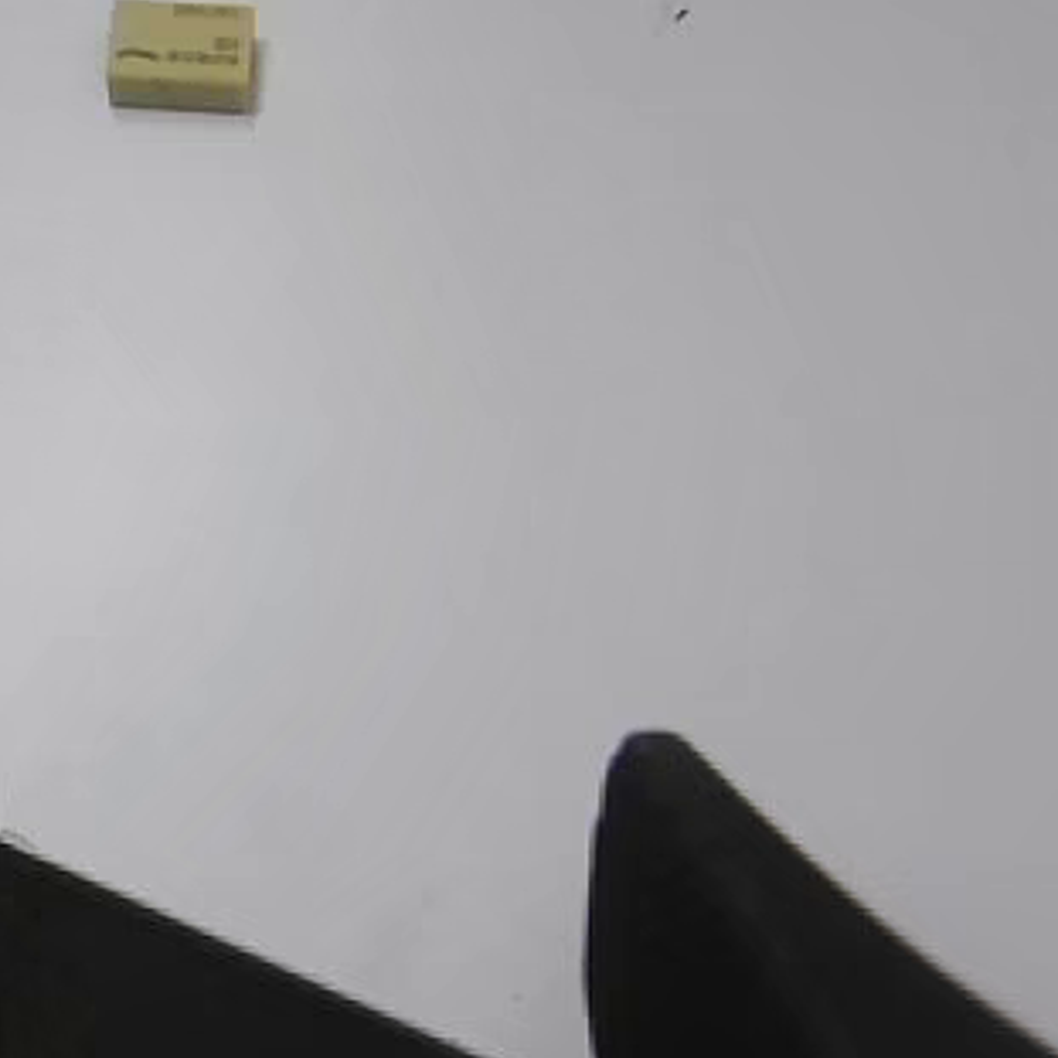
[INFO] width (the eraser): 3.1cm
